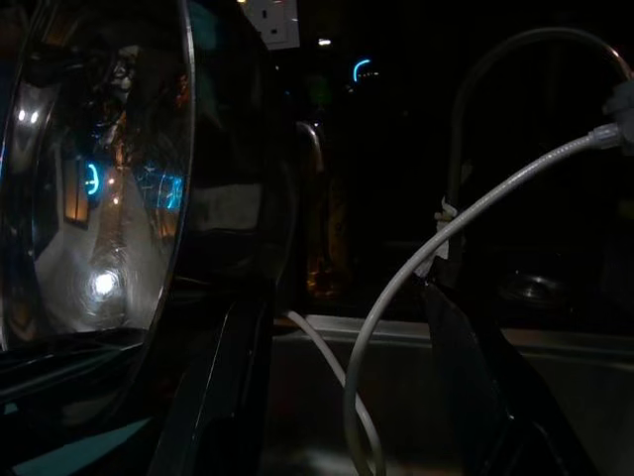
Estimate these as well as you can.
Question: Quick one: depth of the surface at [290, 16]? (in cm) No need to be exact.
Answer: Depth: 48 cm.

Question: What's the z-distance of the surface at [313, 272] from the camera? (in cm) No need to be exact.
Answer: Around 50 cm.

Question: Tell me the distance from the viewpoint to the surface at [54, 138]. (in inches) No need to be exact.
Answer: It's 9 in away.

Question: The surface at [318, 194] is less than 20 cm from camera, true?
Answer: No

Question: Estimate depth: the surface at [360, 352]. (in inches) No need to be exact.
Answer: The surface at [360, 352] sits about 14 in away.

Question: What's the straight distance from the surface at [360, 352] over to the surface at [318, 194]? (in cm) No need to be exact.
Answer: roughly 20 cm

